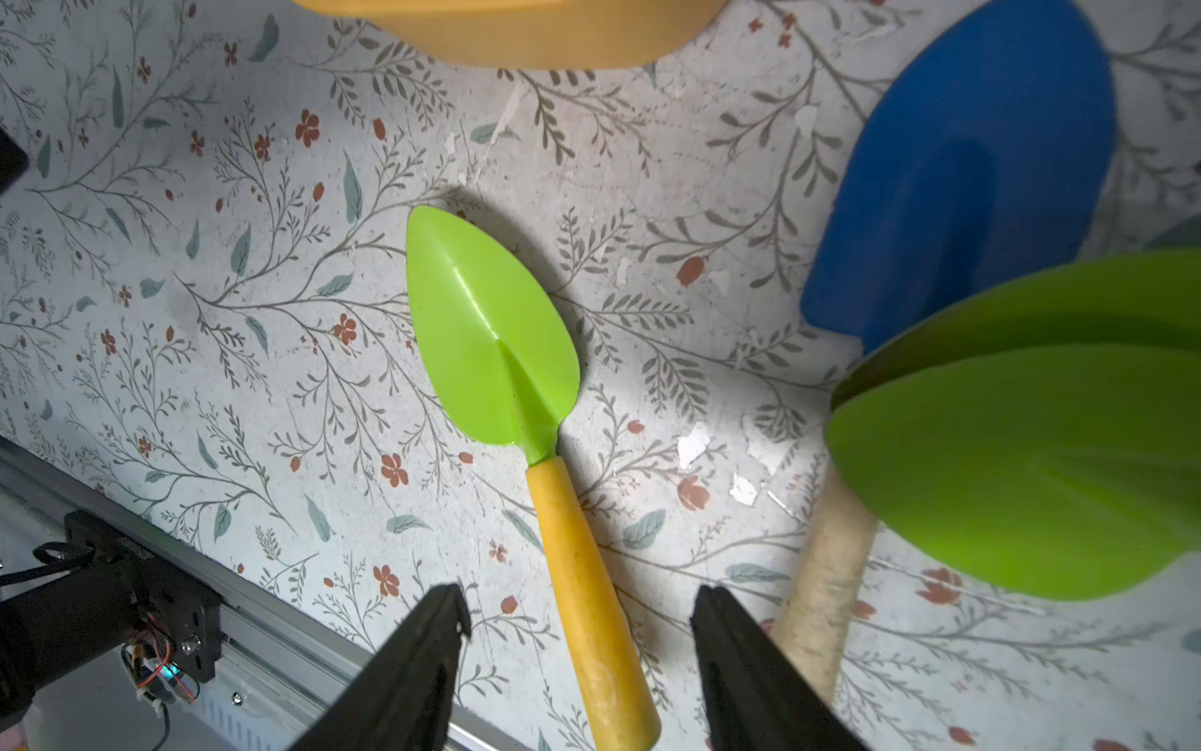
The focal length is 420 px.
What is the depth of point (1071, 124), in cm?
11.3
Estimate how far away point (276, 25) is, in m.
0.216
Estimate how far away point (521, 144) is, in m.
0.176
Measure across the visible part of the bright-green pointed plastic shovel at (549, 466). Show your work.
True size: about 19.3 cm
Edge pixels: (431, 208), (644, 675)
Apparent size = sqrt((644 - 431)^2 + (675 - 208)^2) = 513 px
